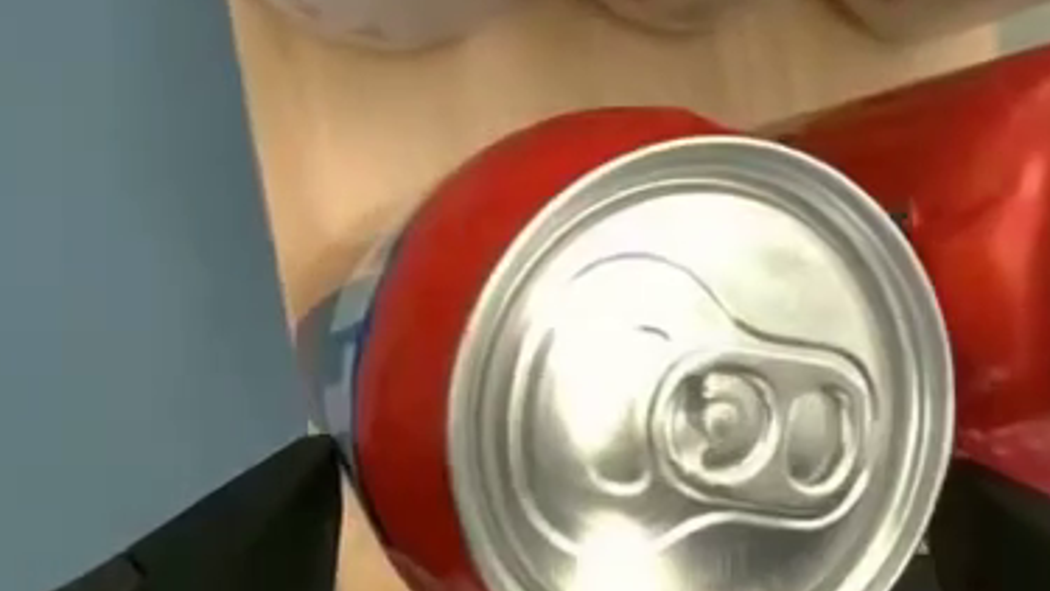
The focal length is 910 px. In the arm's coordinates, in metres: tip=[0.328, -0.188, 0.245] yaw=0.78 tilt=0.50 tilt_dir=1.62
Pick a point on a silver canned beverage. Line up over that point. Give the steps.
Silver canned beverage: at (645, 343)
Going straight down, the gripper lands at: (651, 501)
Error right in the picture: about -0.011 m
Error up in the picture: about 0.019 m
Picture right, in the arm's axes = (cos(yaw), sin(yaw)) = (cos(0.78), sin(0.78)) = (0.711, 0.703)
Picture up, in the arm's axes = (-sin(yaw), cos(yaw)) = (-0.703, 0.711)
Move = error right * picture right + error up * picture up = -0.011 * (0.711, 0.703) + 0.019 * (-0.703, 0.711) = (-0.021, 0.006) m
New position = tip + move = (0.328, -0.188) + (-0.021, 0.006) = (0.307, -0.182) m
Length of the move = sqrt((-0.021)^2 + 0.006^2) = 0.022 m
Lined up to begin with (within 0.02 m)? 0.022 >= 0.02, so no
